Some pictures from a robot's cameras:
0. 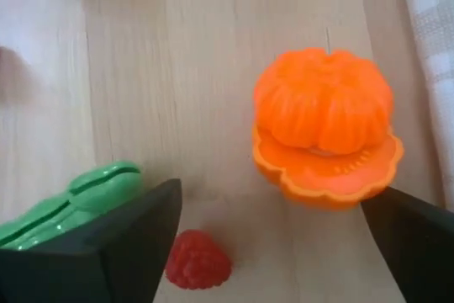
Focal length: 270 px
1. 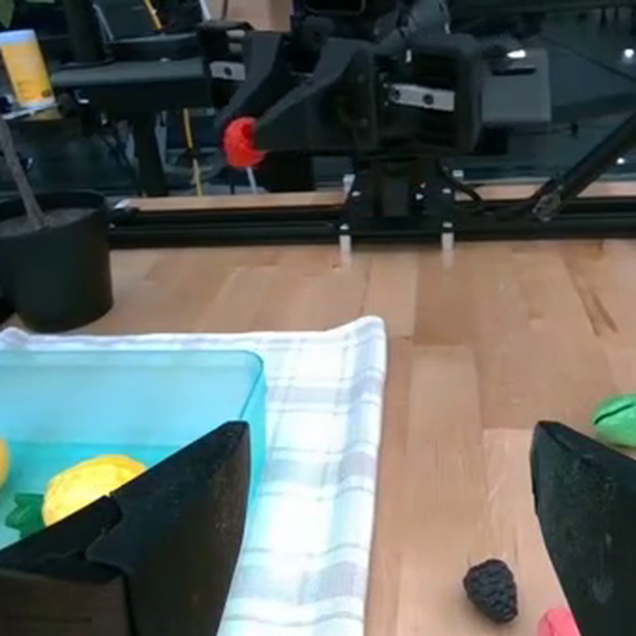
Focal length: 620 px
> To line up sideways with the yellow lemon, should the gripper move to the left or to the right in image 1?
left
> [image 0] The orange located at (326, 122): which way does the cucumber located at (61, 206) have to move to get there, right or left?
right
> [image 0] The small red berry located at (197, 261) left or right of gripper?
left
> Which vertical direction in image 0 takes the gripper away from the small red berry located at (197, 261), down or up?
up
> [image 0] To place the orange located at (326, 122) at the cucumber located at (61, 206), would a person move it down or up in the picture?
down
